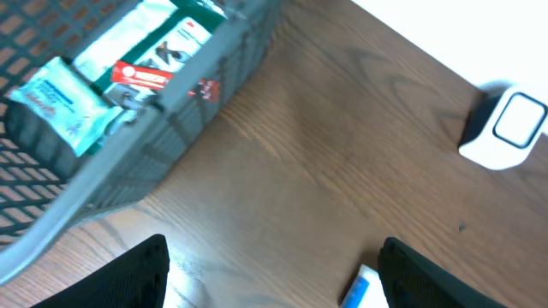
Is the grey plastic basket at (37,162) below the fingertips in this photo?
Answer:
no
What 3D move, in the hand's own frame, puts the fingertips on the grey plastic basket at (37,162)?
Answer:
327 millimeters to the left; 104 millimeters down; 262 millimeters forward
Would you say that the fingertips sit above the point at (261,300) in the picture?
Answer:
yes
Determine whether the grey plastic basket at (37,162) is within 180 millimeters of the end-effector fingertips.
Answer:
no
